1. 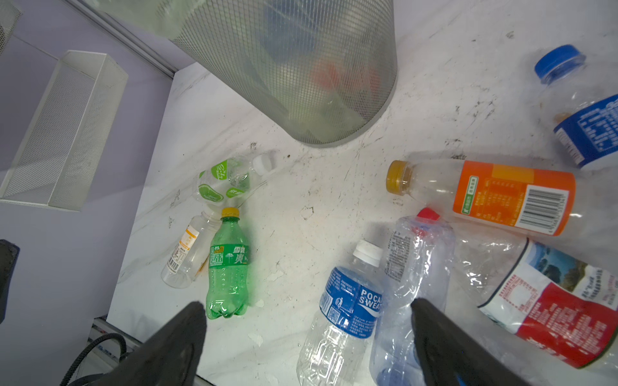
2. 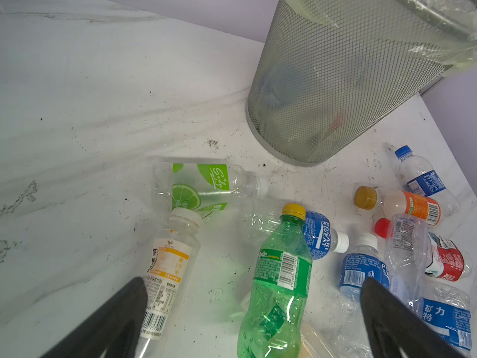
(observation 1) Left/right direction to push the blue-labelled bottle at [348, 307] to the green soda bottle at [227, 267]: left.
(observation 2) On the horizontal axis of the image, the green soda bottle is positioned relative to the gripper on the right.
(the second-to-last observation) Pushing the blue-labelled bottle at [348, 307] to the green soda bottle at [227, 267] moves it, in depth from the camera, farther
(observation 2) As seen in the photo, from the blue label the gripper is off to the left.
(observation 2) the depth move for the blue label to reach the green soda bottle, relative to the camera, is closer
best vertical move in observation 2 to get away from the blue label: up
